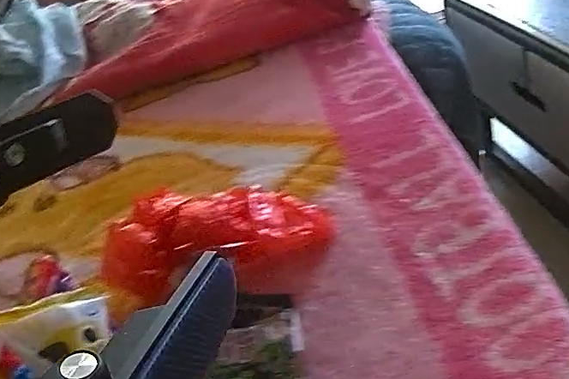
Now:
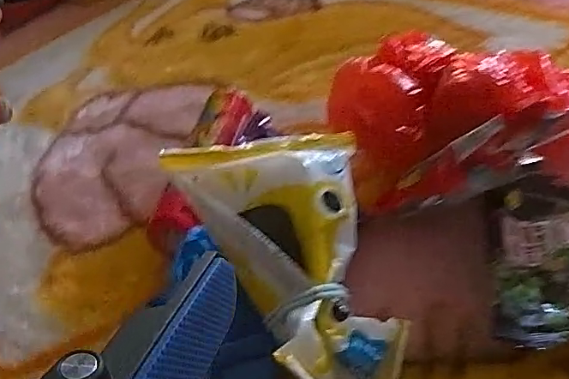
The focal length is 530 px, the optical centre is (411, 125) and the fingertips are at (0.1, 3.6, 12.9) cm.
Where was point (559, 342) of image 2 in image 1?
out of view
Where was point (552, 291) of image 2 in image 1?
out of view
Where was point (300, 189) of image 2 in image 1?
[70, 329]
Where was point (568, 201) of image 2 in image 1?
[274, 306]
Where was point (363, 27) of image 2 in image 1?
[147, 181]
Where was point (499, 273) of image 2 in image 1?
[212, 372]
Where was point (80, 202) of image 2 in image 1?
out of view
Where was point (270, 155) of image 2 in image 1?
[49, 308]
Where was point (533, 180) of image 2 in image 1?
[243, 295]
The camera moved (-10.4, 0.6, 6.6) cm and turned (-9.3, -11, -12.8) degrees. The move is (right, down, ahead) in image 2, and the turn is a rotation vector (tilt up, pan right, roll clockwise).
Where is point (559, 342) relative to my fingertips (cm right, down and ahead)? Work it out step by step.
Same point in image 1: out of view, so can't triangulate
Depth by eye ~ 17.4 cm
Right of the camera ~ 5.3 cm
Down from the camera ~ 7.8 cm
From the fingertips = (right, down, depth) - fingertips = (5.3, 7.8, 17.4) - (0.1, 3.6, 12.9) = (5.2, 4.2, 4.5) cm
Between the fingers? no
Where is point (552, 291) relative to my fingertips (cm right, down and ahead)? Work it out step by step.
Same point in image 1: out of view, so can't triangulate
Depth by eye ~ 19.4 cm
Right of the camera ~ 5.5 cm
Down from the camera ~ 6.5 cm
From the fingertips = (right, down, depth) - fingertips = (5.5, 6.5, 19.4) - (0.1, 3.6, 12.9) = (5.4, 2.9, 6.5) cm
Between the fingers? no
